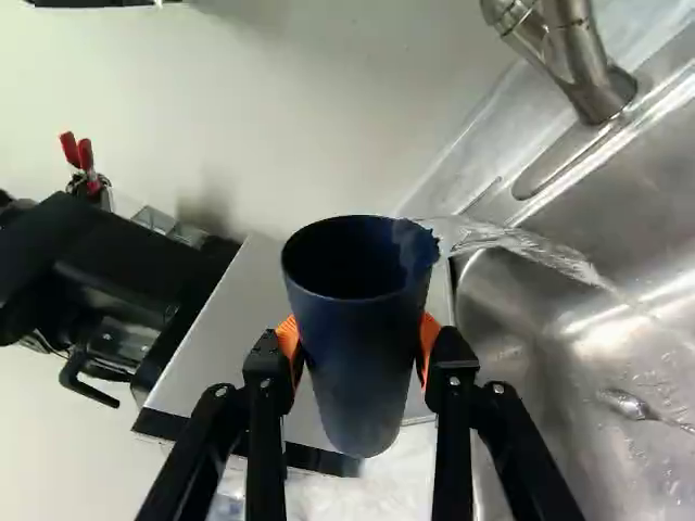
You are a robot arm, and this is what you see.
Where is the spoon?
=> The spoon is in the metal sink.
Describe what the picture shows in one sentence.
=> Your gripper is holding a dark blue cup tilted so that water pours out of it into a stainless steel sink, with a faucet and a black appliance nearby.
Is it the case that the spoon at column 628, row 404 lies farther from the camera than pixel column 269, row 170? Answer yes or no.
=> no
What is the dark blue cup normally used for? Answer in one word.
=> Drinking
